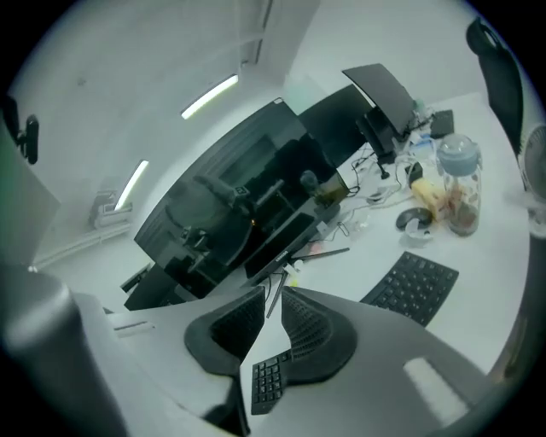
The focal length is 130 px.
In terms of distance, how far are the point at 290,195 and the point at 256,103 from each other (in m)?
3.465

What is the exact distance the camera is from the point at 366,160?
68.6cm

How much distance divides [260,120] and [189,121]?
346.1 centimetres

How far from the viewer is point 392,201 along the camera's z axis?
1.099ft

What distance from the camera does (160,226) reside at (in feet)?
0.980

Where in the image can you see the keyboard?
(269, 380)

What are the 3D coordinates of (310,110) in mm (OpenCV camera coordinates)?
(213, -646, 601)

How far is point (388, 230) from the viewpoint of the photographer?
28.8 cm

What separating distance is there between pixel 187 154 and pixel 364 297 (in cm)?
355.1

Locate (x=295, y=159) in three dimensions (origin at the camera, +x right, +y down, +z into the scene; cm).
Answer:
(6.2, -17.5, 34.0)

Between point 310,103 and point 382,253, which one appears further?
point 310,103

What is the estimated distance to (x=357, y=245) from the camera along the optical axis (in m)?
0.340

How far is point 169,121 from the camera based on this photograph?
2.109 m

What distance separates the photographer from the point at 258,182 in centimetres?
33.3

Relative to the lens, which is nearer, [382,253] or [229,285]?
[382,253]

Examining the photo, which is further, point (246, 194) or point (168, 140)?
point (168, 140)

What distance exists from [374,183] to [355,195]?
0.107 metres

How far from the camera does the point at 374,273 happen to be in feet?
0.799
